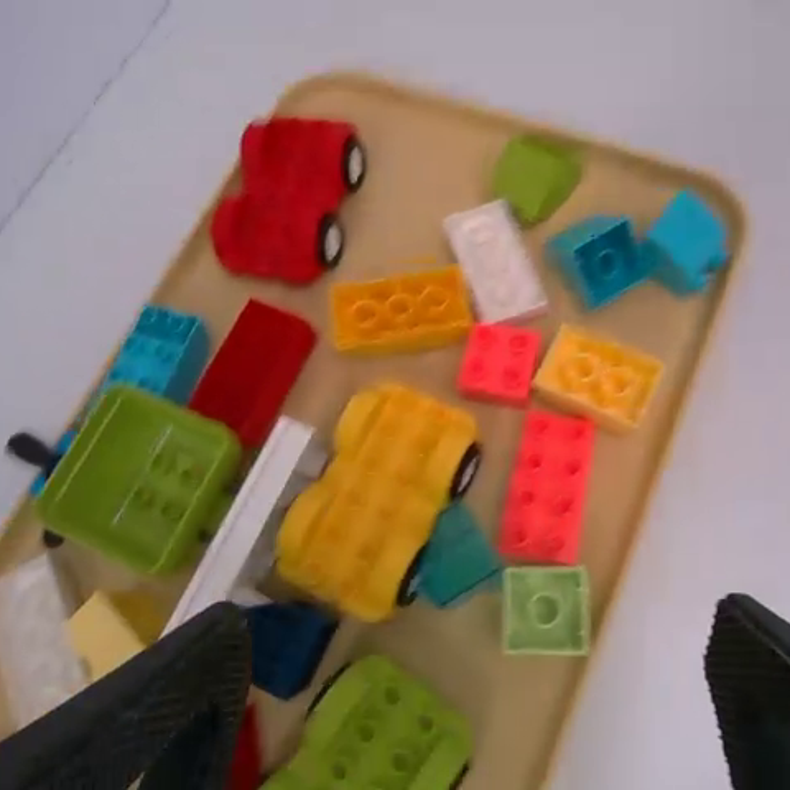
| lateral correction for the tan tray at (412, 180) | left |
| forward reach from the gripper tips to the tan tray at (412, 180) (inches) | 11.8 |
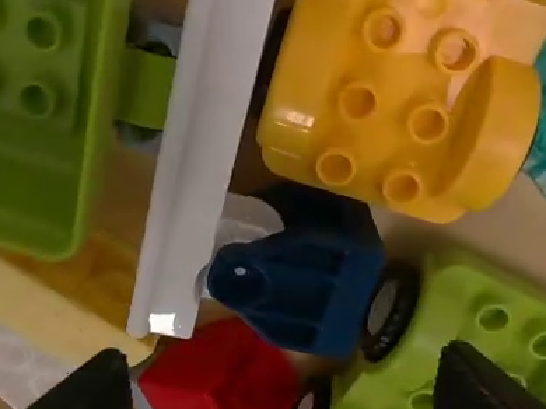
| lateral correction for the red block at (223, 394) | left |
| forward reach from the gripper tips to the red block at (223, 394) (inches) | 1.7 |
